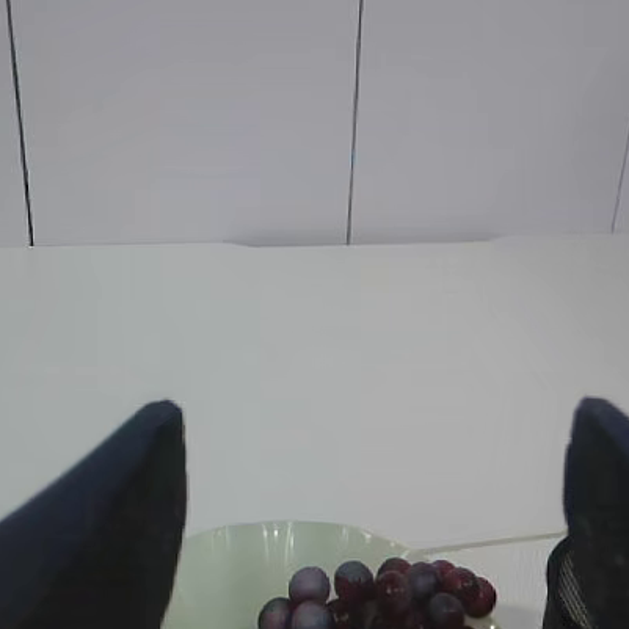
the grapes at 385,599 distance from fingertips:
264 millimetres.
